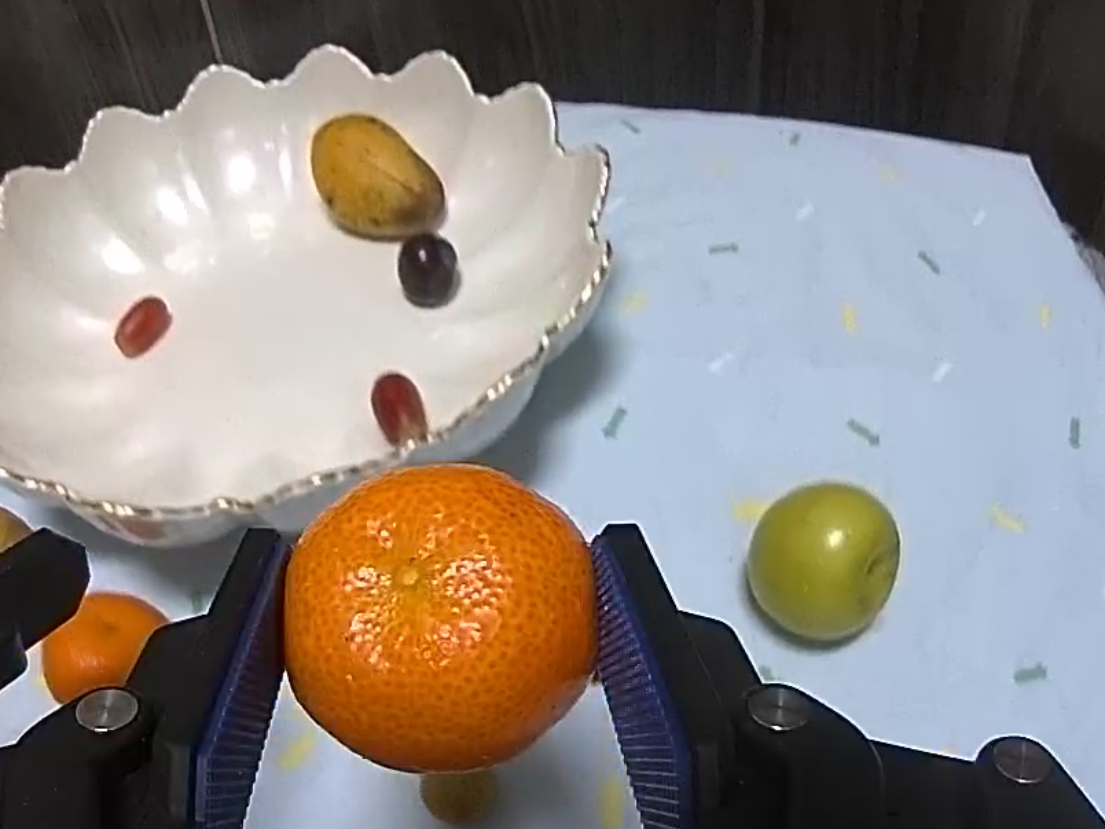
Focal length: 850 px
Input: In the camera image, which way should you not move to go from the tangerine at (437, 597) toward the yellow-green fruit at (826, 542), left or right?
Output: Left.
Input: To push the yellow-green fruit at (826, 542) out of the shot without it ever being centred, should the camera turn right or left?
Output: Left.
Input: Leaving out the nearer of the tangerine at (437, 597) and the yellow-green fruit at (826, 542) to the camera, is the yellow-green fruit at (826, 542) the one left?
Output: Yes.
